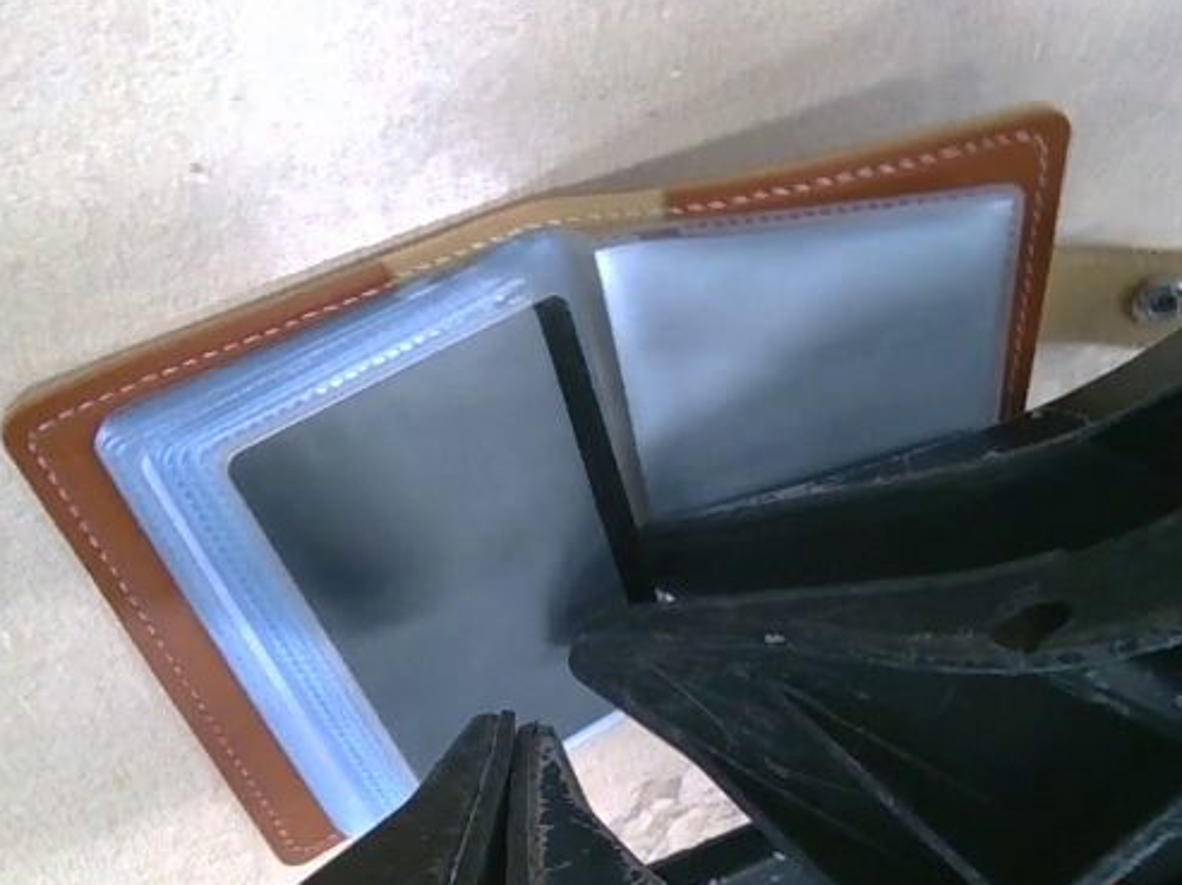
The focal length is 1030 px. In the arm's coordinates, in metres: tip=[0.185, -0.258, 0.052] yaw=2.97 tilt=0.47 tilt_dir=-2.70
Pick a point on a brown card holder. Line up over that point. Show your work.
Brown card holder: pixel (77, 500)
Where the gripper would land: (447, 619)
Gap right in the picture: about -0.051 m
Gap up in the picture: about 0.029 m
Picture right, in the arm's axes = (cos(yaw), sin(yaw)) = (cos(2.97), sin(2.97)) = (-0.985, 0.171)
Picture up, in the arm's axes = (-sin(yaw), cos(yaw)) = (-0.171, -0.985)
Move = gap right * picture right + gap up * picture up = -0.051 * (-0.985, 0.171) + 0.029 * (-0.171, -0.985) = (0.045, -0.037) m
Target = tip + move = (0.185, -0.258) + (0.045, -0.037) = (0.230, -0.295) m
Distance to move = sqrt(0.045^2 + (-0.037)^2) = 0.058 m
Lined up already (within 0.02 m)? 0.058 >= 0.02, so no
